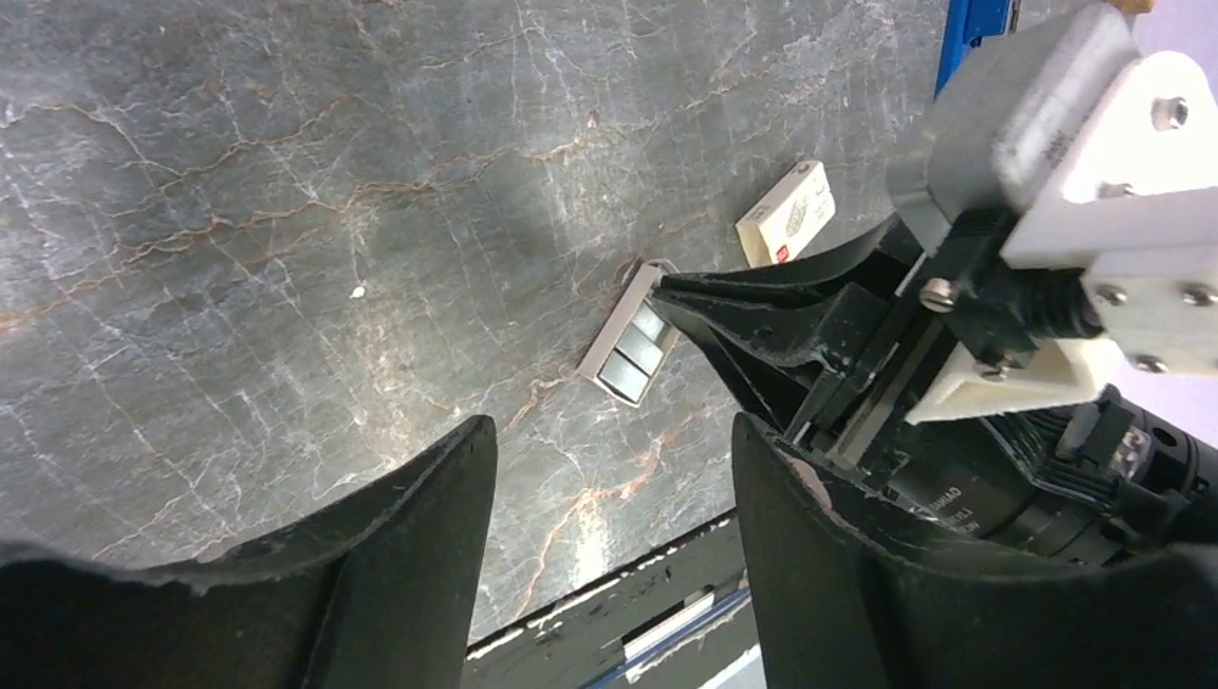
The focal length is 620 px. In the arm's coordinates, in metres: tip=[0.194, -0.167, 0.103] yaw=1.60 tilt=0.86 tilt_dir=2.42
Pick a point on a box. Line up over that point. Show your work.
Box: at (793, 211)
Spot straight below the gripper: (446, 338)
Gap right in the image ≈ 0.172 m
Gap up in the image ≈ 0.036 m
Image right, in the arm's axes = (cos(yaw), sin(yaw)) = (cos(1.60), sin(1.60)) = (-0.029, 1.000)
Image up, in the arm's axes = (-sin(yaw), cos(yaw)) = (-1.000, -0.029)
Move = gap right × image right + gap up × image up = 0.172 × (-0.029, 1.000) + 0.036 × (-1.000, -0.029) = (-0.041, 0.171) m
Goal = tip + move = (0.194, -0.167) + (-0.041, 0.171) = (0.153, 0.004) m
Distance to move = √((-0.041)² + 0.171²) = 0.176 m
Already lined up (within 0.02 m)? 0.176 ≥ 0.02, so no
